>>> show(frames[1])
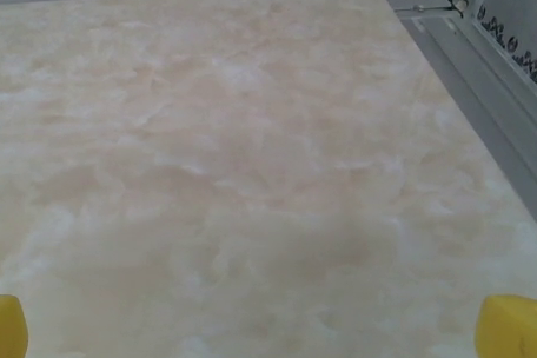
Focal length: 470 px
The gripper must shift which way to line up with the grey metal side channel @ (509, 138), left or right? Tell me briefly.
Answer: Right, that's it.
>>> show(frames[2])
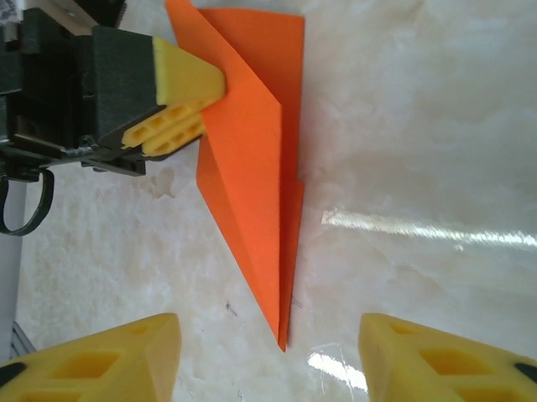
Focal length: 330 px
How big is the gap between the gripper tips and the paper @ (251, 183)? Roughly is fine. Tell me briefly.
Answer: Approximately 9 cm.
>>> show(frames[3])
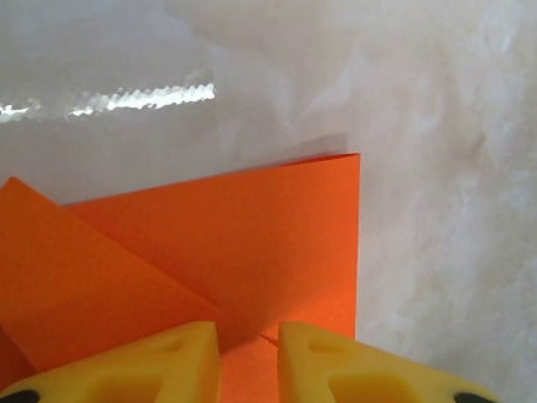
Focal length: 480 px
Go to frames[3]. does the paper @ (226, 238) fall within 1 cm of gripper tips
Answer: no
